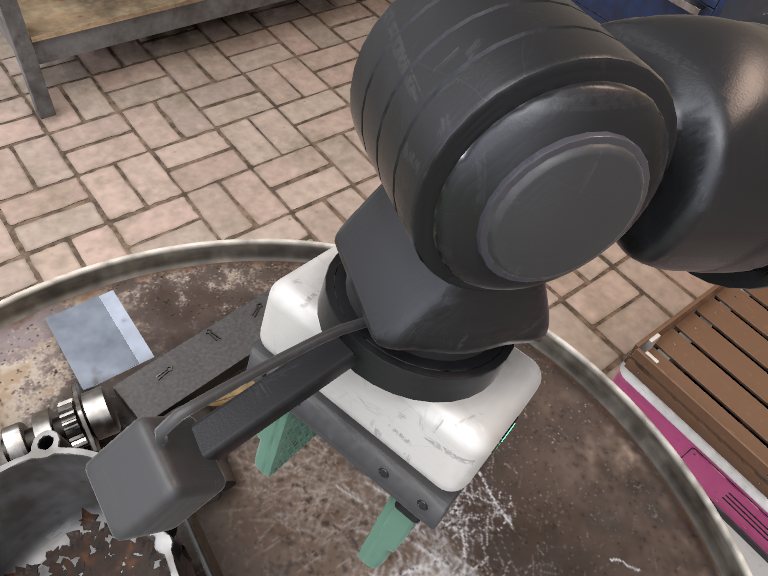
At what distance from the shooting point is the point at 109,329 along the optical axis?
46.1cm

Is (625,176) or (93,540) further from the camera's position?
(93,540)

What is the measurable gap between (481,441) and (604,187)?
93 millimetres

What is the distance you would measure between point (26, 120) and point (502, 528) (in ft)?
6.40

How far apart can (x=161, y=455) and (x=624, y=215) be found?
0.428ft

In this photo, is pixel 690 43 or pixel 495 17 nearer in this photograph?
pixel 495 17

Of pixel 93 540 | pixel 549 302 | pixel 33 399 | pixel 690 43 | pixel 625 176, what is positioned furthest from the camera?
pixel 549 302

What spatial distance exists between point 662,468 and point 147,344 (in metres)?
0.36

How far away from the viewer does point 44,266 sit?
5.116 feet

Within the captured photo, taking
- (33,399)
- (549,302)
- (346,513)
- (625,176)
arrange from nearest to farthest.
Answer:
(625,176)
(346,513)
(33,399)
(549,302)

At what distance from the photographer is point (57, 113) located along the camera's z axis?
6.280 ft

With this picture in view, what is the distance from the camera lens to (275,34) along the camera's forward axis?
2.30 meters

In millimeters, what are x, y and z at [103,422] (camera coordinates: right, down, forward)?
(-169, 81, 391)

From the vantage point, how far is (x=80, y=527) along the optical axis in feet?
1.19

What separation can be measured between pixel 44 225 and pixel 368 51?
1.70 metres

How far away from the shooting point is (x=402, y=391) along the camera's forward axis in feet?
0.67

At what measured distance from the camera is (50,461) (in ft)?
1.03

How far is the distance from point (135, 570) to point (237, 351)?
0.490ft

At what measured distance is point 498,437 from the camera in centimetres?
21.2

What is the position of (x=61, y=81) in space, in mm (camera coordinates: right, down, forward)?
(-996, -638, 2008)

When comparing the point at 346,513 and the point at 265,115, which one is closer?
the point at 346,513

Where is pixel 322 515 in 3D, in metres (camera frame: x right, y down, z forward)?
(-0.037, 0.138, 0.395)

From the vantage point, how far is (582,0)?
7.709ft
